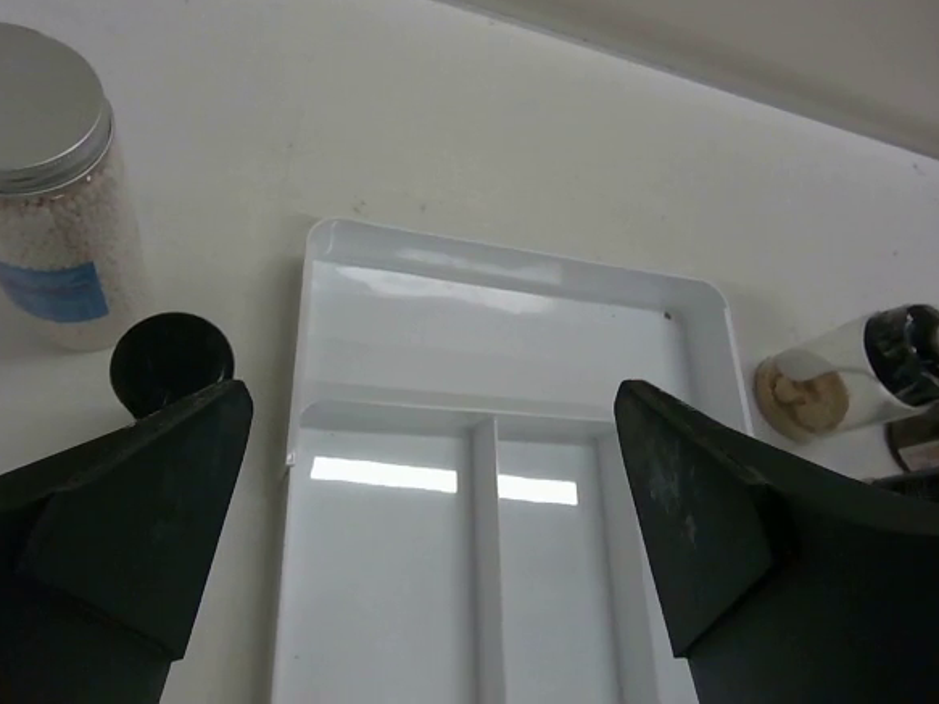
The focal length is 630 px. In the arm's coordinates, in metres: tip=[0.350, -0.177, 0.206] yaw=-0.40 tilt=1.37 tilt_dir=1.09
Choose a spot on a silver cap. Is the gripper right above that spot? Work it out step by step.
Silver cap: at (28, 107)
Going straight down, the gripper lands at: (306, 526)
Error right in the image ≈ -0.118 m
Error up in the image ≈ 0.095 m
Image right, in the arm's axes = (cos(yaw), sin(yaw)) = (cos(-0.40), sin(-0.40)) = (0.921, -0.389)
Image up, in the arm's axes = (-sin(yaw), cos(yaw)) = (0.389, 0.921)
Move = error right * image right + error up * image up = -0.118 * (0.921, -0.389) + 0.095 * (0.389, 0.921) = (-0.072, 0.133) m
Target = tip + move = (0.350, -0.177) + (-0.072, 0.133) = (0.278, -0.044) m
Distance to move = sqrt((-0.072)^2 + 0.133^2) = 0.151 m
Lined up (within 0.02 m)? 0.151 >= 0.02, so no
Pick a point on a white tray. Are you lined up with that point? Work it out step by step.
White tray: at (464, 554)
Going straight down, the gripper lands at: (306, 526)
Error right in the image ≈ 0.083 m
Error up in the image ≈ -0.011 m
Image right, in the arm's axes = (cos(yaw), sin(yaw)) = (cos(-0.40), sin(-0.40)) = (0.921, -0.389)
Image up, in the arm's axes = (-sin(yaw), cos(yaw)) = (0.389, 0.921)
Move = error right * image right + error up * image up = 0.083 * (0.921, -0.389) + (-0.011) * (0.389, 0.921) = (0.072, -0.042) m
Target = tip + move = (0.350, -0.177) + (0.072, -0.042) = (0.422, -0.219) m
Distance to move = sqrt(0.072^2 + (-0.042)^2) = 0.083 m
Lined up (within 0.02 m)? 0.083 >= 0.02, so no
